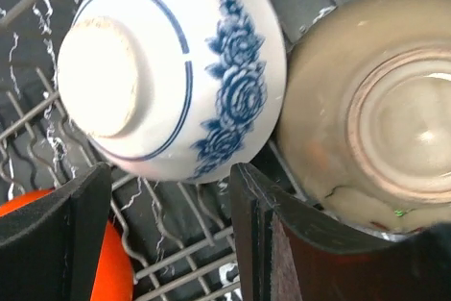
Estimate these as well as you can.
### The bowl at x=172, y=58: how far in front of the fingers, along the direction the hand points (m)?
0.029

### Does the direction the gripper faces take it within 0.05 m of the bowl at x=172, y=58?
yes

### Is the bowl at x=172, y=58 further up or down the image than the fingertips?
up

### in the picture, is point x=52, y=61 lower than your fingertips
no

